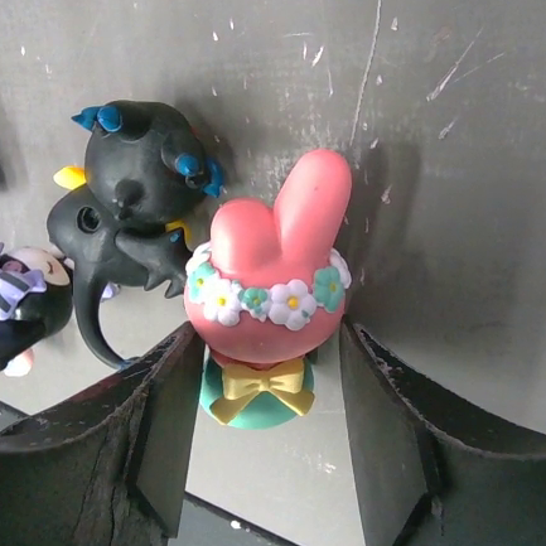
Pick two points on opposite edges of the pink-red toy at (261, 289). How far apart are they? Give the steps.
True span ≈ 4.1 cm
Edges: (185, 289), (347, 289)
Apparent span = 347 - 185 = 162 px
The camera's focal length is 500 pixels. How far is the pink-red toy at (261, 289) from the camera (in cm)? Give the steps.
Depth = focal length · true span / apparent span = 500 · 4.1 / 162 = 12.7 cm
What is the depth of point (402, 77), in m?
0.12
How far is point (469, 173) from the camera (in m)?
0.12
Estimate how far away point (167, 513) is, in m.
0.10
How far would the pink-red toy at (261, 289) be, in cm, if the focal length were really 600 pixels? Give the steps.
Depth = focal length · true span / apparent span = 600 · 4.1 / 162 = 15.2 cm
